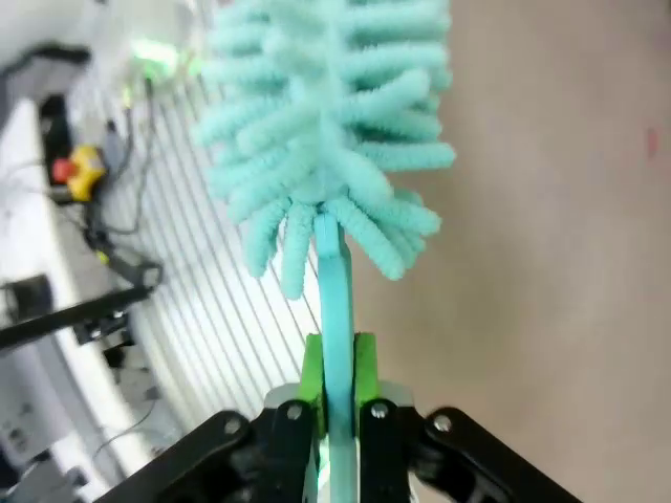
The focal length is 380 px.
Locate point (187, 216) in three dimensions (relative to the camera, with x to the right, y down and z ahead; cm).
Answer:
(-23.8, -6.9, 57.3)

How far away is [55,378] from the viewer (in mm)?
661

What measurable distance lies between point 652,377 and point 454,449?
0.315 metres

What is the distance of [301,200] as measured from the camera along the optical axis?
3.88 inches

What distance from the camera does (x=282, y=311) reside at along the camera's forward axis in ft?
1.737

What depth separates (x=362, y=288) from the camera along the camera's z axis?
33.9 cm

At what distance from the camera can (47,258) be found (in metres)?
0.599

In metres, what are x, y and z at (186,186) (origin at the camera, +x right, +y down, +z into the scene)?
(-0.239, -0.117, 0.566)

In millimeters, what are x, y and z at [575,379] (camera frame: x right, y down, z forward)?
(213, 107, 280)

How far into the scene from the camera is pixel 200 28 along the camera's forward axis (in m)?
0.511

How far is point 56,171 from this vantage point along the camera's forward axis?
573 millimetres

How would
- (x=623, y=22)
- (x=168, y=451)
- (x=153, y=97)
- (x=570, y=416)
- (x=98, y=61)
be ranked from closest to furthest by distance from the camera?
1. (x=168, y=451)
2. (x=623, y=22)
3. (x=570, y=416)
4. (x=98, y=61)
5. (x=153, y=97)

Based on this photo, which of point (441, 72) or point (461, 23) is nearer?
point (441, 72)

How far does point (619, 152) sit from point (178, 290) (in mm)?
630

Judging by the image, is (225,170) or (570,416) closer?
(225,170)

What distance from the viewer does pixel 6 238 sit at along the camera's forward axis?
0.664 metres

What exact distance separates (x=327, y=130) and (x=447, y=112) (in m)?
0.234

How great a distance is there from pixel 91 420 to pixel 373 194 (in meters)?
0.837

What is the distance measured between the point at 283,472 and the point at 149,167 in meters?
0.633

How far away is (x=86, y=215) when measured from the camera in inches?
25.56

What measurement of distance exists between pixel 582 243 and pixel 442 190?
0.126 meters

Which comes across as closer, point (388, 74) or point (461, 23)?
point (388, 74)

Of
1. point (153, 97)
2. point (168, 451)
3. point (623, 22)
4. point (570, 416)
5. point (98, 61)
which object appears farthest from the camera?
point (153, 97)
